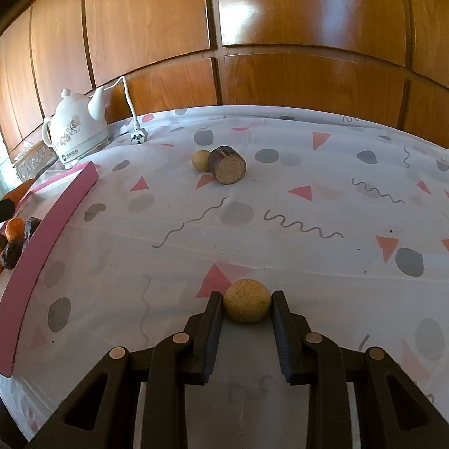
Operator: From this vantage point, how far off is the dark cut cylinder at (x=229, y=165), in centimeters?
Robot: 19.8 cm
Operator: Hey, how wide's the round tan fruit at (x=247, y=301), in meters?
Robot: 0.026 m
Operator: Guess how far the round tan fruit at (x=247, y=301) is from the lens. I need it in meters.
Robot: 0.106 m
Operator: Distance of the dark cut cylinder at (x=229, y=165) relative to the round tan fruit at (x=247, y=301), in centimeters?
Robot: 14.0 cm
